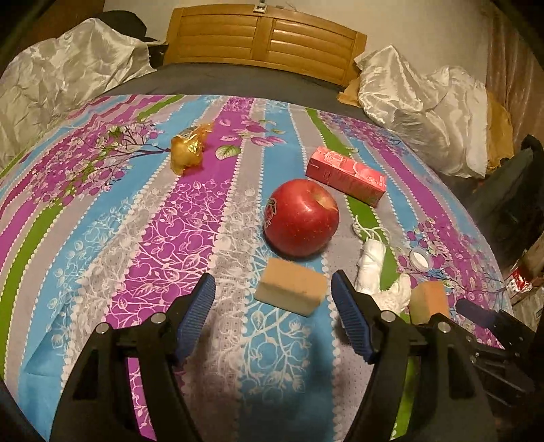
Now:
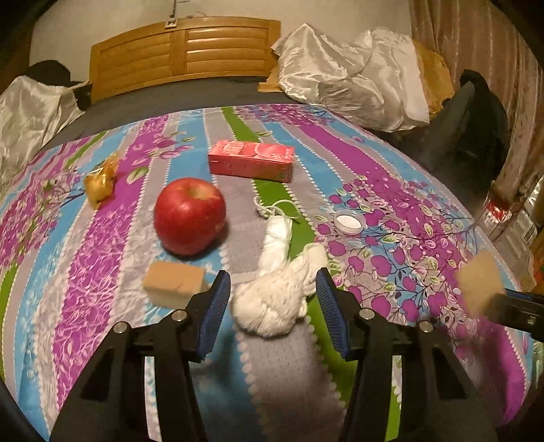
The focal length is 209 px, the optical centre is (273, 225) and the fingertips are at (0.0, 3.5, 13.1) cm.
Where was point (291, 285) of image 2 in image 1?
[397, 308]
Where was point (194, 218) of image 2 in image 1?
[320, 225]
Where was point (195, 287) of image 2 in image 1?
[322, 295]
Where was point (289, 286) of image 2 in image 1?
[396, 307]
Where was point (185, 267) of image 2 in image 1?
[307, 270]
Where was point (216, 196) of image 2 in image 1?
[336, 208]
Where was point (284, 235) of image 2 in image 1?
[381, 260]
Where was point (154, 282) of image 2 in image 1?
[276, 280]
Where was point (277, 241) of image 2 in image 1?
[375, 264]
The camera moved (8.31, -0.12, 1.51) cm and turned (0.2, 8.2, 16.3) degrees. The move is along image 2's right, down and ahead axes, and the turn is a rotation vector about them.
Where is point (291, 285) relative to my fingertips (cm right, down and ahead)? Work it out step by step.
Same point in image 1: (397, 308)
Lens distortion: too large to triangulate
Estimated depth ≈ 14.2 cm
Right of the camera = (x - centre x) × depth / focal length = (291 - 273) × 14.2 / 209 = 1.2 cm
Down from the camera = (y - centre y) × depth / focal length = (285 - 225) × 14.2 / 209 = 4.1 cm
From the fingertips = (right, down, depth) - fingertips = (1.2, 4.1, 14.2) - (0.0, 3.5, 13.1) = (1.2, 0.6, 1.1) cm
Between the fingers? maybe
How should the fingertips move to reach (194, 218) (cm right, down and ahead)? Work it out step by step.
Same point in image 1: (320, 225)
Lens distortion: small
Without the rotation = (320, 225) rotated by (-0.2, -8.2, -16.3) degrees = (288, 217)
Disparity in x = 288 - 194 = 94 px
Pixels from centre = 288 - 273 = 15 px
Depth = (focal length × move right - pixels from centre × move ahead) / disparity = (209 × 8.31 - 15 × 1.51) / 94 = (1736.79 - 22.65) / 94 = 1714.14 / 94 = 18.2 cm
Right of the camera ≈ -7.2 cm
Down from the camera ≈ -0.6 cm
From the fingertips = (right, down, depth) - fingertips = (-7.2, -0.6, 18.2) - (0.0, 3.5, 13.1) = (-7.2, -4.1, 5.1) cm
Between the fingers? no
